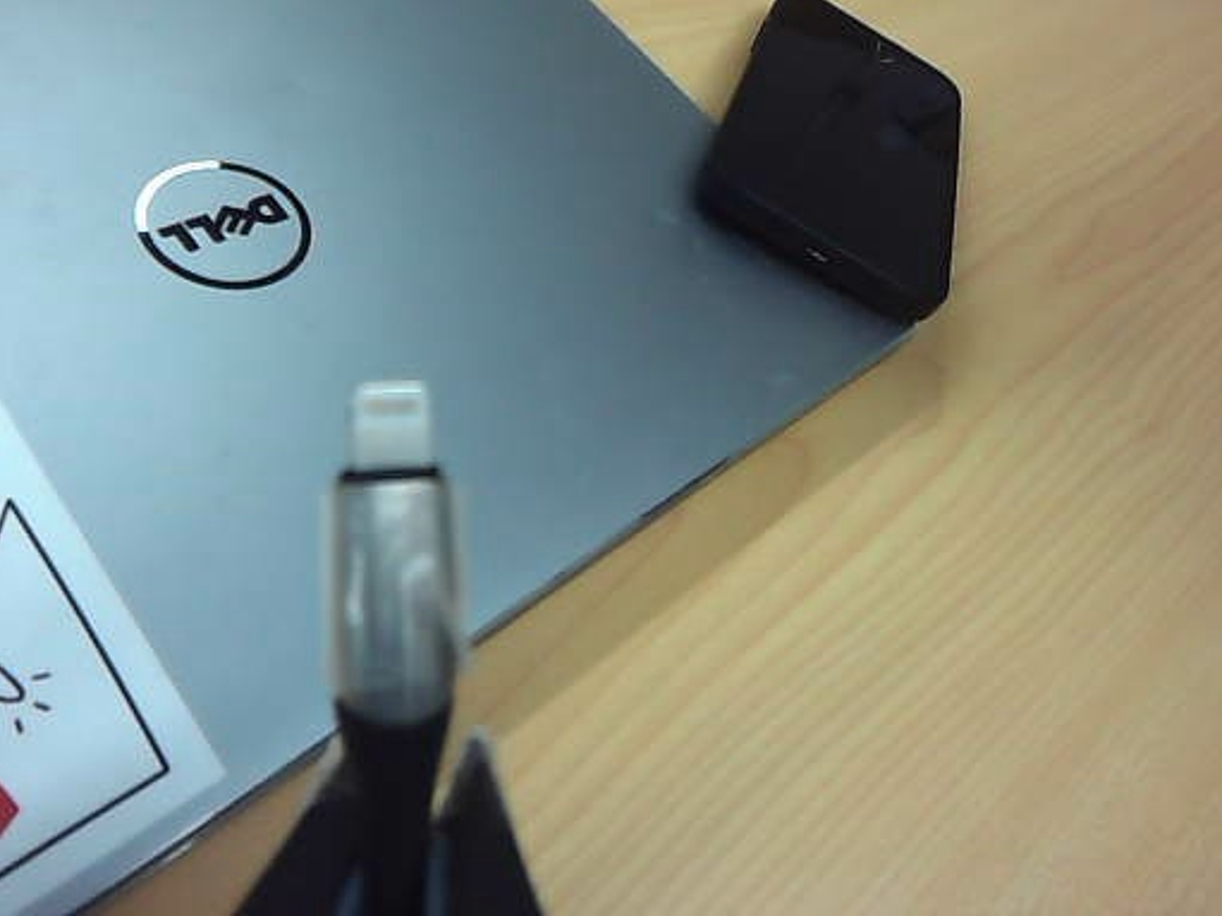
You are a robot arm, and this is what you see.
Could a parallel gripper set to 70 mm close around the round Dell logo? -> Yep.
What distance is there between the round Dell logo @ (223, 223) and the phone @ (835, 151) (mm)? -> 192 mm.
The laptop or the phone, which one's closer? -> The laptop.
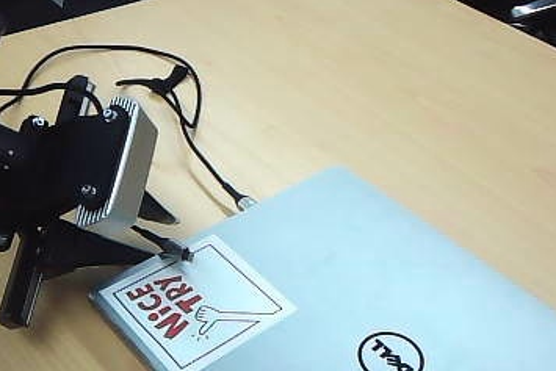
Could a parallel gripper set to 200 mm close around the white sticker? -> Yep.
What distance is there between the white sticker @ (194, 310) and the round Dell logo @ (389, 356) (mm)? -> 124 mm.
